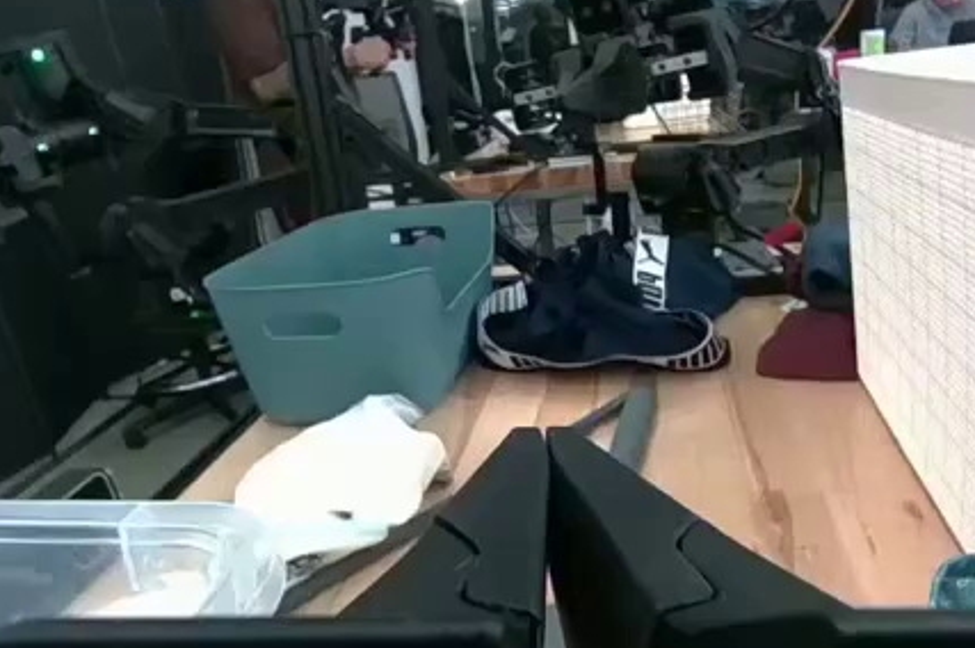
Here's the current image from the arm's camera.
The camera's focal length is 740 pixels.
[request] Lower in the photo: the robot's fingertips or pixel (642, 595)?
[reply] pixel (642, 595)
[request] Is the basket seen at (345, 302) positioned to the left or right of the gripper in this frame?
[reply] left
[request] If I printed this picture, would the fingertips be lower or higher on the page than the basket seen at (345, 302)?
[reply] lower
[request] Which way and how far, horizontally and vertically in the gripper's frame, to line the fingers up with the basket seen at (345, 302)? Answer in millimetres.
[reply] left by 110 millimetres; down by 94 millimetres
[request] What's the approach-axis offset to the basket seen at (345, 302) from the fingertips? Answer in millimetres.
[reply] 389 millimetres
